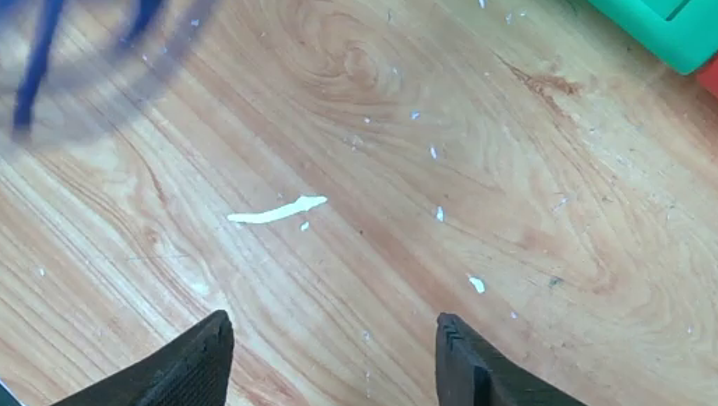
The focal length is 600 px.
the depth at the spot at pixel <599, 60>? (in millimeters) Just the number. 206
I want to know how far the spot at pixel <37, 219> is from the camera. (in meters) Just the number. 0.211
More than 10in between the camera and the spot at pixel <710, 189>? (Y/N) N.
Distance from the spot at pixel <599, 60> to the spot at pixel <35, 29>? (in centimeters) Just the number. 19.9
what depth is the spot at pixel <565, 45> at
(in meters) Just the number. 0.207
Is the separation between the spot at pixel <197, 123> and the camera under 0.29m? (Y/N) Y.
